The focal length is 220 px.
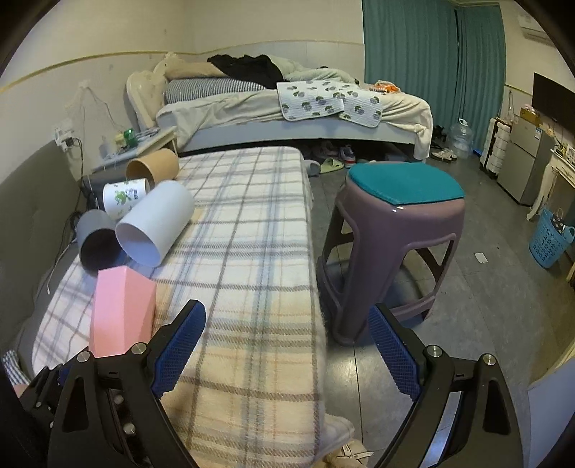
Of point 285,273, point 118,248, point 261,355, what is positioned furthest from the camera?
point 118,248

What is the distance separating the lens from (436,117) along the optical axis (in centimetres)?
234.6

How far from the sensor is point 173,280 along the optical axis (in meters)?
0.222

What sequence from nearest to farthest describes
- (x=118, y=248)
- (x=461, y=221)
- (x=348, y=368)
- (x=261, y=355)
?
(x=261, y=355), (x=118, y=248), (x=461, y=221), (x=348, y=368)

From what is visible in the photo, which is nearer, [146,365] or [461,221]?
[146,365]

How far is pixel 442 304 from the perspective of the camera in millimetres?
698

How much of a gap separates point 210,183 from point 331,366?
60.5 cm

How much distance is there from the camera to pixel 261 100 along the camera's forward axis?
1.206 metres

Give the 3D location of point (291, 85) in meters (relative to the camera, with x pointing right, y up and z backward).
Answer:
(0.029, 1.043, -1.213)

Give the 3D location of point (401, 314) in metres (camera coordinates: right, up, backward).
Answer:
(0.341, -0.214, -0.574)

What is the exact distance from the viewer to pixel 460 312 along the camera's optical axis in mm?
655

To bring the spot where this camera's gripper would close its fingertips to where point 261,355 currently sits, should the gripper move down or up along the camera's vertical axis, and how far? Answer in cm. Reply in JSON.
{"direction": "down", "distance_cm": 5.4}

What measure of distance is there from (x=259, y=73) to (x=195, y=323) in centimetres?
170.2

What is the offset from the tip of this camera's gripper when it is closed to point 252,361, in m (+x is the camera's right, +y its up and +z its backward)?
(-0.029, -0.058, -0.028)

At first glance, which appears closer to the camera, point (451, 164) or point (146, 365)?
point (146, 365)

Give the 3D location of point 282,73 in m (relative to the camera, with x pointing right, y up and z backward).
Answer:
(-0.038, 1.366, -1.431)

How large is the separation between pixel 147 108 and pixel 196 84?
407 mm

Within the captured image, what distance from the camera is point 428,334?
620 mm

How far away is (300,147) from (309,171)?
235 mm

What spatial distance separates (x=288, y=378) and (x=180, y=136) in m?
1.589

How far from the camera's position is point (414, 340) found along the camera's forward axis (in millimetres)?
73

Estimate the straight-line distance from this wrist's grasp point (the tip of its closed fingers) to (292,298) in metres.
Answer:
0.073

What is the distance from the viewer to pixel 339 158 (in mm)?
1552

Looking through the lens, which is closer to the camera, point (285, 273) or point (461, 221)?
point (285, 273)

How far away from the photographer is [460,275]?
0.784 meters

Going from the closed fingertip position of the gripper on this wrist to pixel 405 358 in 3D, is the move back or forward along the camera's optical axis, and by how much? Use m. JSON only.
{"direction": "back", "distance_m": 0.062}

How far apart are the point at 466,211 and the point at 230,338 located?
5.317 feet
